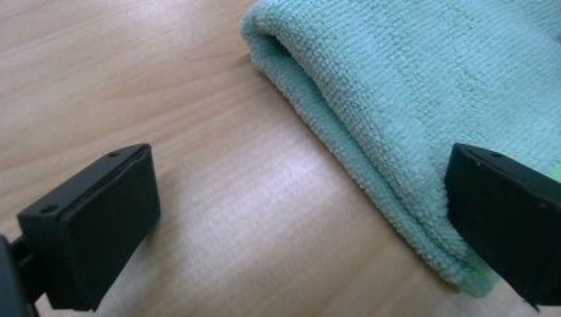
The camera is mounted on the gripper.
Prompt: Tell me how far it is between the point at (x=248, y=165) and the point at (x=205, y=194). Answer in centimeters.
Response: About 1.8 cm.

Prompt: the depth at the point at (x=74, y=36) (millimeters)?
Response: About 123 mm.

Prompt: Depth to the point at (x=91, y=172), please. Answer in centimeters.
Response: About 6.6 cm.

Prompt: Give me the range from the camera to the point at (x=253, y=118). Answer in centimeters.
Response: About 11.0 cm.

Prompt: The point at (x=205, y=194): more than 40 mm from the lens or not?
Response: Yes.

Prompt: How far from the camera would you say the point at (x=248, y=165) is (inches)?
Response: About 4.0 in.

